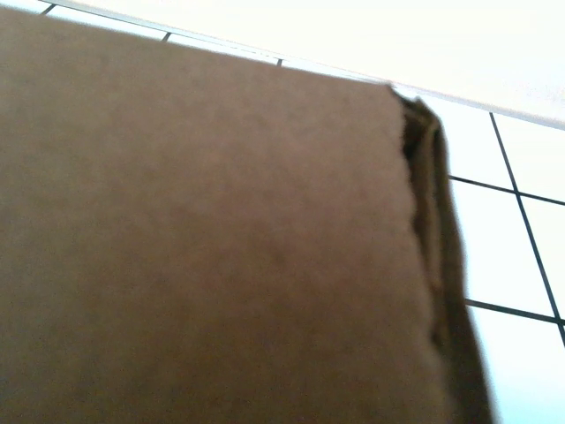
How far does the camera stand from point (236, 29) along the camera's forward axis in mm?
322

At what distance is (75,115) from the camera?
0.759 feet

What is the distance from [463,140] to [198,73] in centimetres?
22.5

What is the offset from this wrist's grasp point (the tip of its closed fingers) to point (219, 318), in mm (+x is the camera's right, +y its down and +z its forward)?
(-33, 16, 80)

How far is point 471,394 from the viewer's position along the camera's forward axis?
170 mm

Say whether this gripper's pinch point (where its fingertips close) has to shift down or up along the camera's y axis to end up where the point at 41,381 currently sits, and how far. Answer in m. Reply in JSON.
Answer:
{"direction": "down", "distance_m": 0.034}

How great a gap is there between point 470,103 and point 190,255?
0.961ft

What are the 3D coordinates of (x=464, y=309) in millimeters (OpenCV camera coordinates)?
(105, 54, 198)

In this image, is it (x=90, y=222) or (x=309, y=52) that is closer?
(x=90, y=222)

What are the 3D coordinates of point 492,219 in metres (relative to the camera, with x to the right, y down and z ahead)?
(0.148, 0.003, 0.244)

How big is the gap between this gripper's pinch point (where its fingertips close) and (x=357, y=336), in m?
0.098

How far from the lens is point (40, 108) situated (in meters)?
0.229

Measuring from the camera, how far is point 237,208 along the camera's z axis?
0.212 meters

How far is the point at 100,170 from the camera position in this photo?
21.0 cm

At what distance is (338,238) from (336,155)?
7.0 cm

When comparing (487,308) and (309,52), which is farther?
(309,52)

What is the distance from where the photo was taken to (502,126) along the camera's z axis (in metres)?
0.311

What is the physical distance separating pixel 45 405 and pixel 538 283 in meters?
0.273

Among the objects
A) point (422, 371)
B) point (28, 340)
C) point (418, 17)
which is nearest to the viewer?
point (28, 340)

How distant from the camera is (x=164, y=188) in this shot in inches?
8.29

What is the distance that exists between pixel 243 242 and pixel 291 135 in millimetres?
98

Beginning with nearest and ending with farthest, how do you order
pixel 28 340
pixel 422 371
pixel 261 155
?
pixel 28 340 → pixel 422 371 → pixel 261 155

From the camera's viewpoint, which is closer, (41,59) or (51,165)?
(51,165)

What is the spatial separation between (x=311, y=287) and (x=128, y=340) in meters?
0.094

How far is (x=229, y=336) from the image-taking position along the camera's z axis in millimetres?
169

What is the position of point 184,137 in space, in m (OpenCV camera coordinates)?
(-0.066, -0.053, 0.237)

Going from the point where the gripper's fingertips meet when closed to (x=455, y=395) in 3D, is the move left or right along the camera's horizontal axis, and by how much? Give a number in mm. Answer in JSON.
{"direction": "right", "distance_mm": 83}
